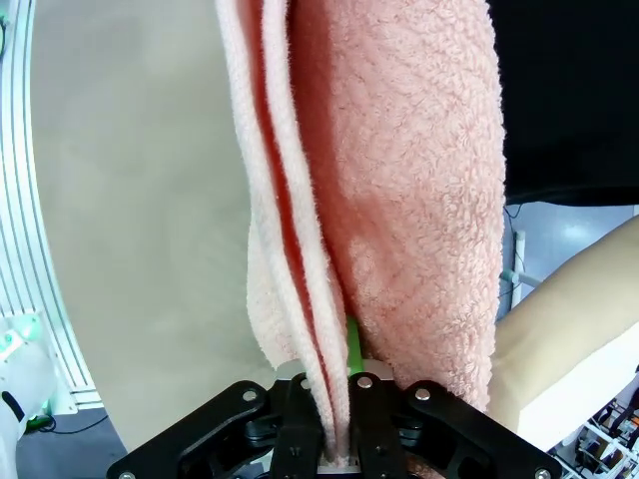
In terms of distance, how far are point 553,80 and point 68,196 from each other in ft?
2.082

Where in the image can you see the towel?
(399,180)

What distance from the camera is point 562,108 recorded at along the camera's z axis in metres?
0.318

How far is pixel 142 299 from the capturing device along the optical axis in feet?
1.583

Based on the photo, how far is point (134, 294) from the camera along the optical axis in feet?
1.567

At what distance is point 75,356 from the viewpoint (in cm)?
59.0

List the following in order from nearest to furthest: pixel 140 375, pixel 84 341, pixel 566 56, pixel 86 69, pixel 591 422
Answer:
pixel 566 56, pixel 86 69, pixel 84 341, pixel 140 375, pixel 591 422

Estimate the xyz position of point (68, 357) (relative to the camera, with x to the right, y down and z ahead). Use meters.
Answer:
(-0.515, 0.228, 0.586)

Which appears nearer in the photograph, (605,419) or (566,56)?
(566,56)

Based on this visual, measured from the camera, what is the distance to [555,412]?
3.005 feet

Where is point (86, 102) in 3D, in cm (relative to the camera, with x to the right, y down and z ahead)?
(-32.7, -20.1, 40.1)

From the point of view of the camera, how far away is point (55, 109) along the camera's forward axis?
0.387m

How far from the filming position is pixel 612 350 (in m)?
0.975

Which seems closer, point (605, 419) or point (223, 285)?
point (223, 285)

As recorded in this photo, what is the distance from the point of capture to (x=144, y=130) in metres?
0.437

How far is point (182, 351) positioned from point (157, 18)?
0.500m

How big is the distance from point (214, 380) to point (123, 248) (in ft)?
0.828

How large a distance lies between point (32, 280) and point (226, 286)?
420 millimetres
